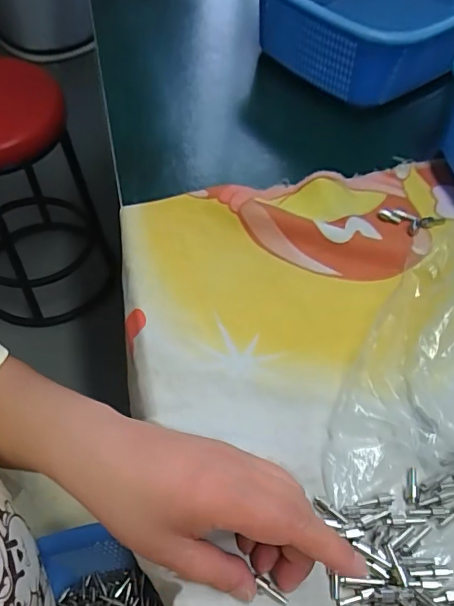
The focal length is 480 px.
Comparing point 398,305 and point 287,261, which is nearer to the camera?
point 398,305

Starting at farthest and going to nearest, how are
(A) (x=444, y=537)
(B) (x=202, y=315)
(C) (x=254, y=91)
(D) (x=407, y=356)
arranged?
(C) (x=254, y=91), (B) (x=202, y=315), (D) (x=407, y=356), (A) (x=444, y=537)

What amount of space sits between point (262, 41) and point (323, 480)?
48.0cm

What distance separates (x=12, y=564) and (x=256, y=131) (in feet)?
1.728

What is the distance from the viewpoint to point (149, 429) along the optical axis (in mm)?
240

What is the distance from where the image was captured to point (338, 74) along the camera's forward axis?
20.42 inches

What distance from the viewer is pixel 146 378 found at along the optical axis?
0.313m

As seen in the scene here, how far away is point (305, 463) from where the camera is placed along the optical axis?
272 mm

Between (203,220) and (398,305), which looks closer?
(398,305)

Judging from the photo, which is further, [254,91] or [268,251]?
[254,91]

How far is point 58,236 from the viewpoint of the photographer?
5.034 feet

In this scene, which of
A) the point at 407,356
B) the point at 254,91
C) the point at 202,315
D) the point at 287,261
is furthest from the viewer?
the point at 254,91

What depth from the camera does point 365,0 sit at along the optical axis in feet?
2.122

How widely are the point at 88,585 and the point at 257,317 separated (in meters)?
0.272

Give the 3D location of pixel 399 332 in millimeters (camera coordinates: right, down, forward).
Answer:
(118, 24, 331)

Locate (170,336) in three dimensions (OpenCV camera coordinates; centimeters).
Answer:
(-4.0, 2.6, 33.6)

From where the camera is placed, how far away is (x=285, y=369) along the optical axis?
0.316m

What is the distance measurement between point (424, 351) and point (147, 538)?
212 mm

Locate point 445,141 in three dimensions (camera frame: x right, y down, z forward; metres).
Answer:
(0.192, -0.133, 0.468)

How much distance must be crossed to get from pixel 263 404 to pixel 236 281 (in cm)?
11.0

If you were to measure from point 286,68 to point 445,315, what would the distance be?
369 millimetres

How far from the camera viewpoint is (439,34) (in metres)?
0.458

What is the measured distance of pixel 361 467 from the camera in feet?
0.884
